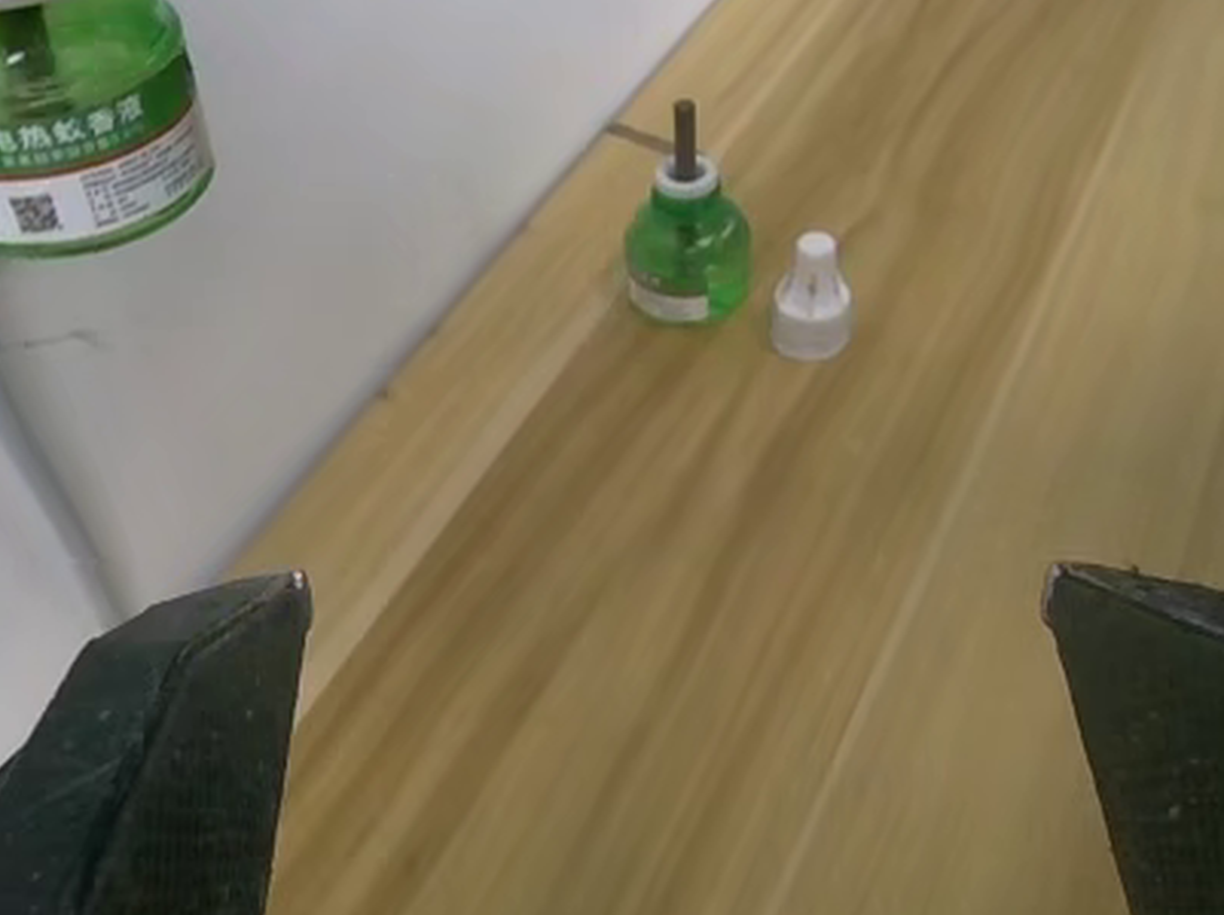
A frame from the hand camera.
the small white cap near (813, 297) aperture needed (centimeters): 2.7
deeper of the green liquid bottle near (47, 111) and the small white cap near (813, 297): small white cap
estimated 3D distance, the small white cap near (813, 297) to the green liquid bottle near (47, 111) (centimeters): 28.3
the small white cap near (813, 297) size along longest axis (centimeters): 4.3
